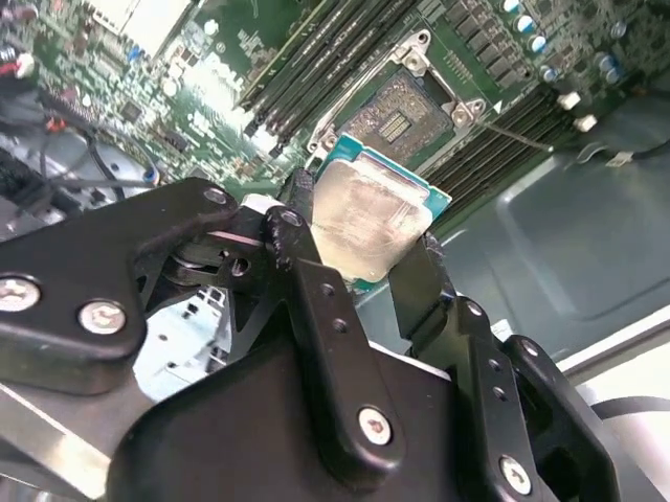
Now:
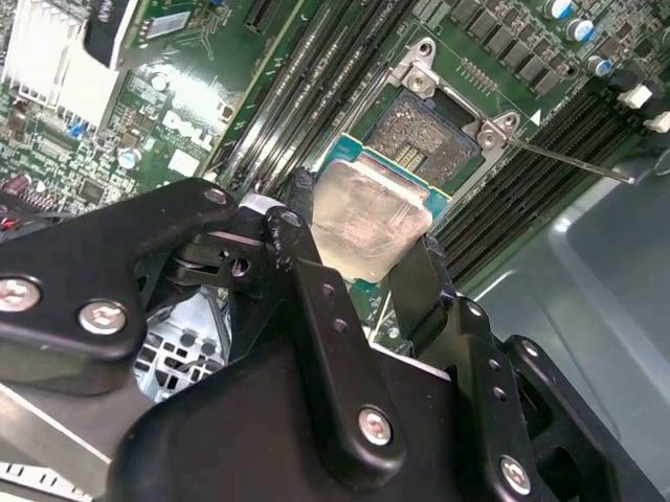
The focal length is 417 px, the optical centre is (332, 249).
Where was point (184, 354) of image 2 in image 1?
hidden
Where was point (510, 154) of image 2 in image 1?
[475, 132]
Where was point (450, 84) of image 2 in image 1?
[437, 69]
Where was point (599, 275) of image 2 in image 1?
[527, 232]
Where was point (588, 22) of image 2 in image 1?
[542, 38]
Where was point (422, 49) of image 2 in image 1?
[420, 38]
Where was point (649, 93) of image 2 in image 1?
[578, 99]
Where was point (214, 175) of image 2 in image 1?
[241, 110]
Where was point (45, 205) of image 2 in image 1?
[88, 118]
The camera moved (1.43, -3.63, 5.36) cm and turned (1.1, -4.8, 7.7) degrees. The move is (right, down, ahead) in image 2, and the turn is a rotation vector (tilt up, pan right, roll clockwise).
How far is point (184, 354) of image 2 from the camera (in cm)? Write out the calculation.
Match in image 1: hidden, so can't triangulate
Depth: about 30.1 cm
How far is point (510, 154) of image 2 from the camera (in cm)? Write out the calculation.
Match in image 1: (475, 132)
Lens distortion: small
Corrected for the turn = (475, 132) rotated by (-1.1, 4.8, -7.7) degrees = (497, 116)
Shift in y = 116 - 154 = -38 px
Pixels from centre = 116 - 249 = -133 px
Depth = (focal length * move down - pixels from centre * move ahead) / shift = (417 * (-3.63) - (-133) * 5.36) / (-38) = (-1513.71 - (-712.88)) / (-38) = -800.83 / (-38) = 21.1 cm
